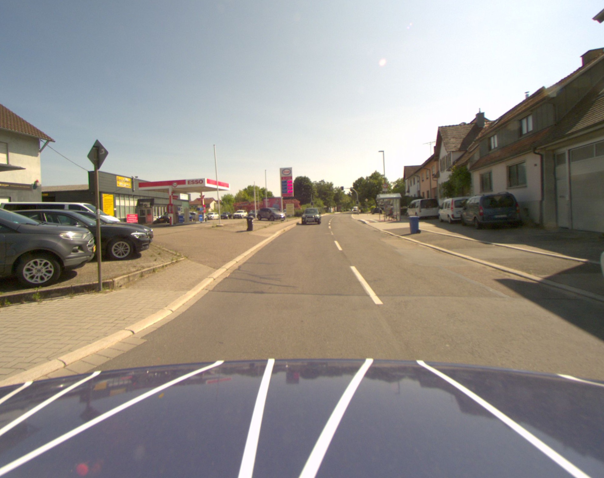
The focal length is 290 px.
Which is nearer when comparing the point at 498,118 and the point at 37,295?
the point at 37,295

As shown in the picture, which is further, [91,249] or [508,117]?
[508,117]

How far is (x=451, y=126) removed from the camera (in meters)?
30.1

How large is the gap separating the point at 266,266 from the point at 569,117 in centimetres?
1398

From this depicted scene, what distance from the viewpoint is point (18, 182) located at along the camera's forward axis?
15924 mm

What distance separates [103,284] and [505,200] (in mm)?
17278

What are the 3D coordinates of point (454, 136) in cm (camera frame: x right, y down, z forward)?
(1445, -998, 2896)

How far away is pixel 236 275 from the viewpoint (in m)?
7.38

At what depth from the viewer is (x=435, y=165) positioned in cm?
3680

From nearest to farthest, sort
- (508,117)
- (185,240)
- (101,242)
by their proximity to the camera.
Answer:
(101,242), (185,240), (508,117)

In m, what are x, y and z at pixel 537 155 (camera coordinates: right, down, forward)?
(11.15, -4.05, 14.96)

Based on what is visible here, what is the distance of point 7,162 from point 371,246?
21265 millimetres

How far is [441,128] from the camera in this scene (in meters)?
30.2

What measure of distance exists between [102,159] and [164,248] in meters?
7.73

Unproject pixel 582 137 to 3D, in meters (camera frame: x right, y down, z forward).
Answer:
(10.83, -4.03, 12.33)

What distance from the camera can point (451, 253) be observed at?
9.39 metres

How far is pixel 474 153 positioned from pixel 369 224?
9656 mm

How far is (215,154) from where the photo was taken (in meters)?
24.0

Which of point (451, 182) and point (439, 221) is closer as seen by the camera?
point (439, 221)

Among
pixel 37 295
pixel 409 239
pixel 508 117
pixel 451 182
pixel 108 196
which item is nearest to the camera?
pixel 37 295

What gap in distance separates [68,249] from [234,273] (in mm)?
3675

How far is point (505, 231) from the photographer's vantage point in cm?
1283

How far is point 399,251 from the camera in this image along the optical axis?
9850 millimetres
